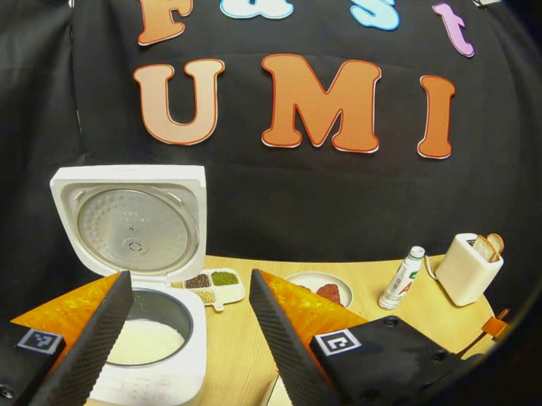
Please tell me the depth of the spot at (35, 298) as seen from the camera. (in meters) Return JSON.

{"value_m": 0.564}

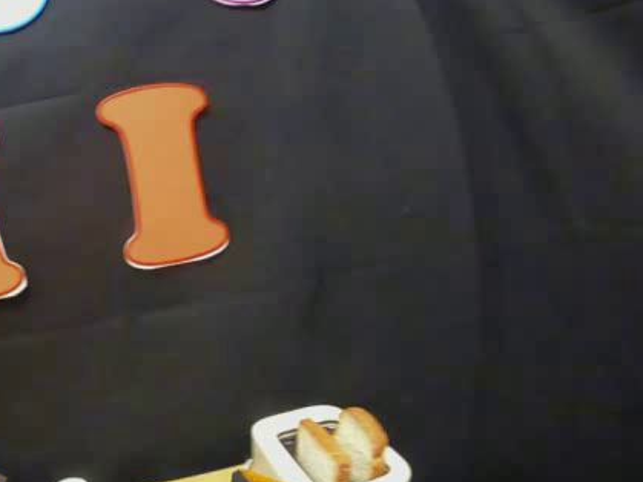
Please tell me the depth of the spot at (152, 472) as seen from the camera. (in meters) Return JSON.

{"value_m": 0.735}

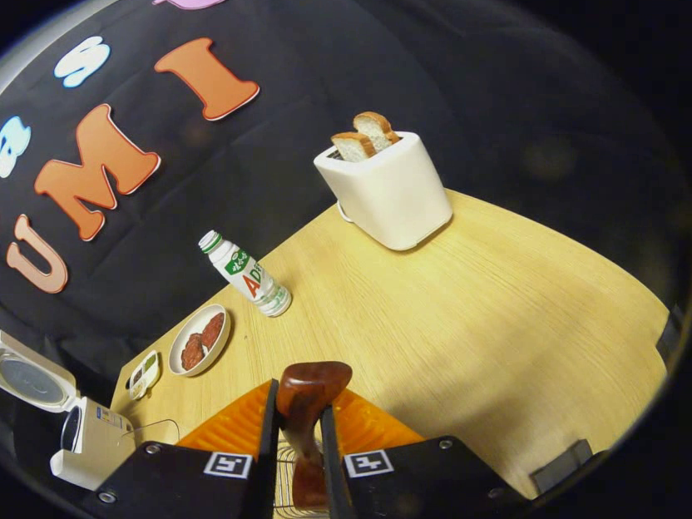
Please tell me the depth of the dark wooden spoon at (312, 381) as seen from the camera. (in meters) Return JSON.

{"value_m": 0.100}

